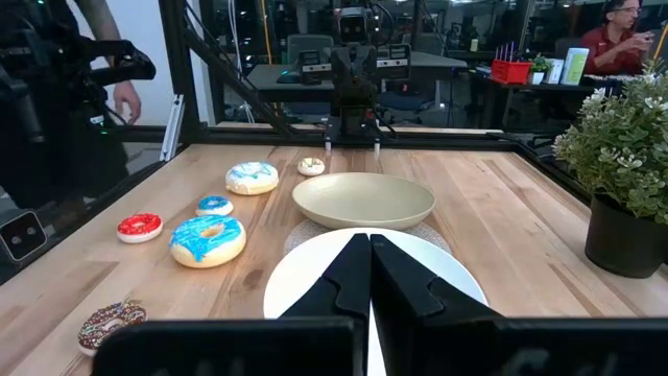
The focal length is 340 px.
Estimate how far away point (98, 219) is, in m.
0.46
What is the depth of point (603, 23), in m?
2.43
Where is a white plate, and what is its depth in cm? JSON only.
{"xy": [303, 265], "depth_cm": 33.8}
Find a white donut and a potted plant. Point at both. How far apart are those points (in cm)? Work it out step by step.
White donut: pixel (252, 178), depth: about 53.0 cm
Potted plant: pixel (613, 149), depth: about 32.4 cm
Gap across the image: about 40.0 cm
Depth gap = 53.0 - 32.4 = 20.6 cm
Straight-line distance = sqrt(gap across the image^2 + depth gap^2) = sqrt(40.0^2 + 20.6^2) = 45.0 cm
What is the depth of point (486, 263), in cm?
38.9
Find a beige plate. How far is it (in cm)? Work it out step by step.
Location: (347, 200)
Edge pixels: (294, 199), (434, 202)
Size in pixels = sqrt((434 - 294)^2 + (202 - 199)^2) = 140 px
True size: about 18.8 cm
Distance from the camera = focal length * true size / size in pixels = 340 * 18.8 / 140 = 45.7 cm
